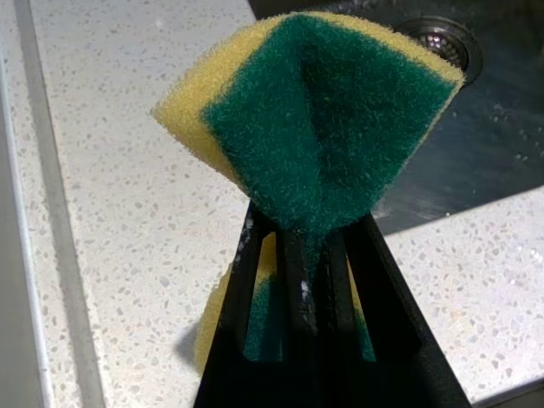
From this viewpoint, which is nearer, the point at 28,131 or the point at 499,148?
the point at 28,131

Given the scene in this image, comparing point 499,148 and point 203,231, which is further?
point 499,148

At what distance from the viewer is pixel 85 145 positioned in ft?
1.169

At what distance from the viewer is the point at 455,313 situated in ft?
1.024

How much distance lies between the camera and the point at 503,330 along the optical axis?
30.9 cm

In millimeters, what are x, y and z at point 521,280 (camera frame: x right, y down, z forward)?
(140, 43, 323)

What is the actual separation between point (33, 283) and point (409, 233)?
206 mm

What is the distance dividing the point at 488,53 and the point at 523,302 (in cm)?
44.8

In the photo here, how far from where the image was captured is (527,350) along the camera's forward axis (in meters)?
0.304

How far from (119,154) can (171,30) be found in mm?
111

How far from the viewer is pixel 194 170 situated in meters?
0.349

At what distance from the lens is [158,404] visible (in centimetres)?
28.4

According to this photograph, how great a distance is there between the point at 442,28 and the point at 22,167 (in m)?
0.554

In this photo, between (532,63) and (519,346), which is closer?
(519,346)

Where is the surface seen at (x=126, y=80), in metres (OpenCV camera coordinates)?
(-0.099, -0.084, 0.383)

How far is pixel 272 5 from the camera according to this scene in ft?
2.278

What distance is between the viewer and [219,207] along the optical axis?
34.0cm

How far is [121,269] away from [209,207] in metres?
0.063

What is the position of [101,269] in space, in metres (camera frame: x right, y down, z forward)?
(-0.097, 0.037, 0.317)

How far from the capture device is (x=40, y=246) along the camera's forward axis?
0.914ft

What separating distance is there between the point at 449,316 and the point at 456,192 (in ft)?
0.977
